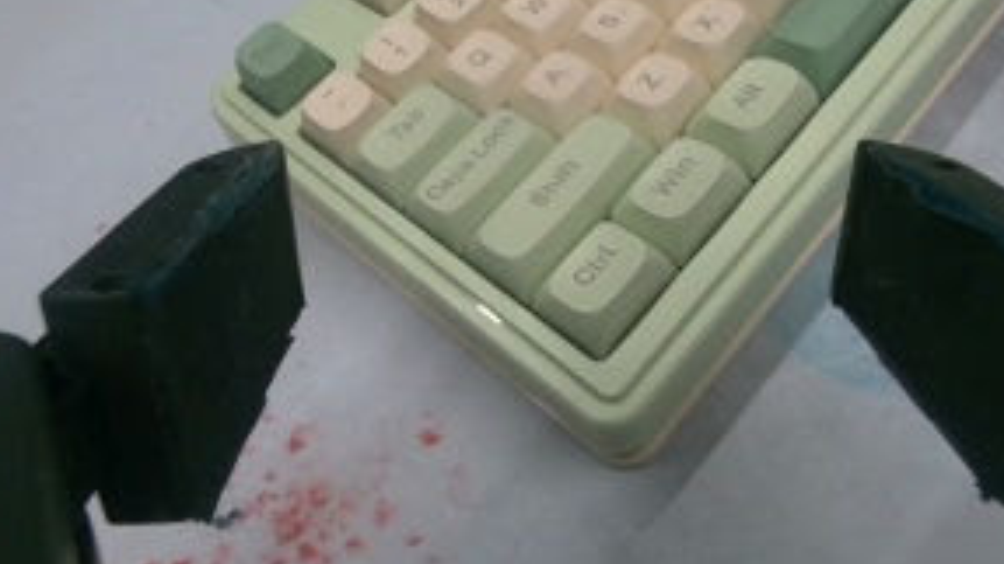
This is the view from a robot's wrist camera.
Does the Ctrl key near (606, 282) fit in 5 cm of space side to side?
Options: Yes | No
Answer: Yes
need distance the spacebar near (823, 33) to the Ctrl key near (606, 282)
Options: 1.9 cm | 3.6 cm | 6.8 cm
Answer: 6.8 cm
